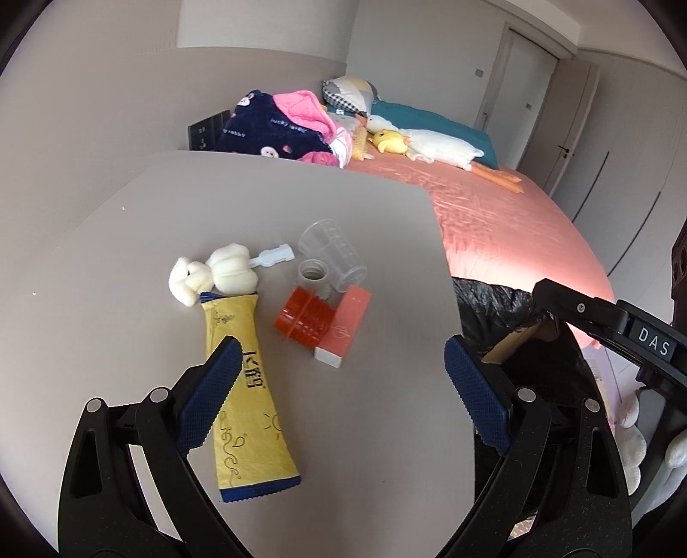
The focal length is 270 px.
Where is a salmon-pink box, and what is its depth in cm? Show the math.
Pixel: (344, 326)
Edge pixels: (332, 320), (356, 332)
Apparent span = sqrt((356 - 332)^2 + (332 - 320)^2) = 27 px
Physical span: about 1.9 cm
Distance = focal length * physical span / apparent span = 270 * 1.9 / 27 = 19.0 cm
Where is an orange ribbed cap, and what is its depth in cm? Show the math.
Pixel: (305, 318)
Edge pixels: (284, 304), (326, 332)
Apparent span = sqrt((326 - 284)^2 + (332 - 304)^2) = 50 px
Physical span: about 3.3 cm
Distance = focal length * physical span / apparent span = 270 * 3.3 / 50 = 17.8 cm
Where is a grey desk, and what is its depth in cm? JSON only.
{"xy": [129, 241], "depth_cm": 22.9}
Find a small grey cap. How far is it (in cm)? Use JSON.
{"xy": [312, 273], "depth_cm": 22.3}
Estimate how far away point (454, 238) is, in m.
0.892
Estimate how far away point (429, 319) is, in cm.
23.0
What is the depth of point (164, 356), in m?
0.157
